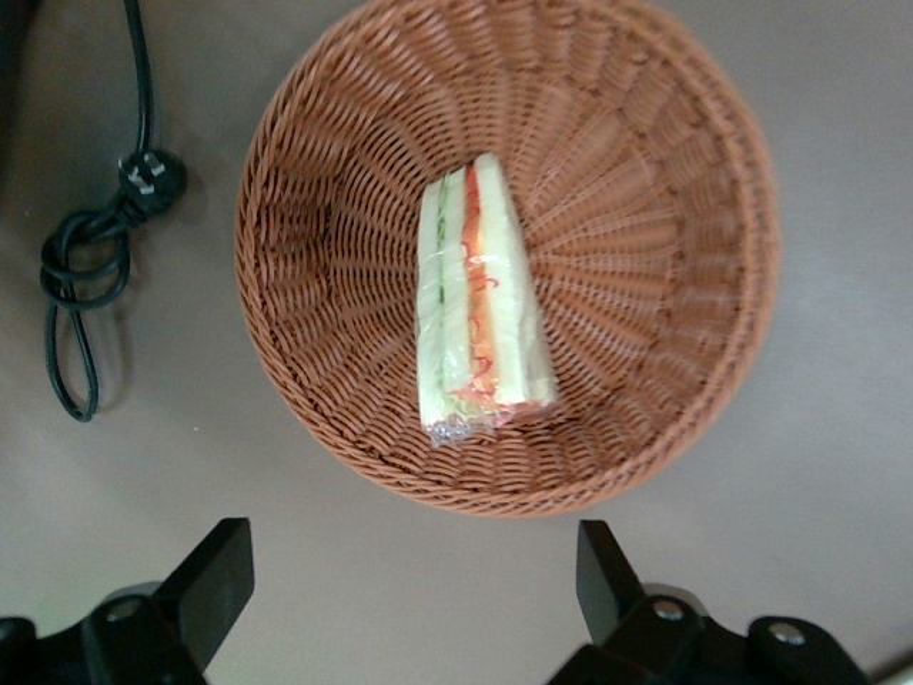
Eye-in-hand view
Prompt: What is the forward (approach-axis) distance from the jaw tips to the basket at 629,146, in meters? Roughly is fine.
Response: 0.17

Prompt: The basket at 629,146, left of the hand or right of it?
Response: right

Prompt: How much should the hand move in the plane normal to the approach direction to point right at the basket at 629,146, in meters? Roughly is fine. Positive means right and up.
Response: 0.11, 0.14

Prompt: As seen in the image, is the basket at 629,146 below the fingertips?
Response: no

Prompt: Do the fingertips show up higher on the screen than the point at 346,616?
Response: yes

